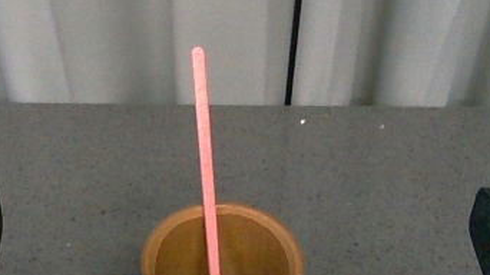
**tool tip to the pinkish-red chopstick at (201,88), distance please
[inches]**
Something like 8.0 inches.

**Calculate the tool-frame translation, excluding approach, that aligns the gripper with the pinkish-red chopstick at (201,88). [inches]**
The gripper should go 0.1 inches right and 3.5 inches down.

